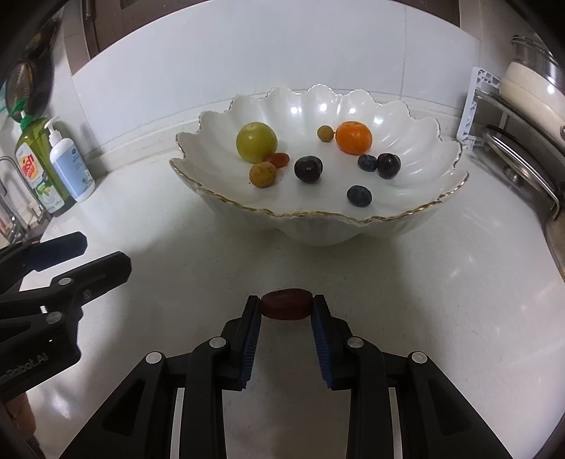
What's the depth of the scalloped white bowl seen at 406,219 in this frame? Answer in a sentence. Answer none if you can't see it.
That's 0.104 m.
At which pixel can you see a reddish-brown date, and how far away, in metres? Answer none if you can't see it.
286,304, 0.116 m
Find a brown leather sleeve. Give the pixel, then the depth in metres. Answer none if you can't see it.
none
Where in the image can you see the white desk? Answer none if you can't see it.
441,300
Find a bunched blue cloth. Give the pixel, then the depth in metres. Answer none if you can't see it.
none
In this picture, how far from the camera is the spot at pixel 171,190? Tell me briefly.
0.242 m, roughly.
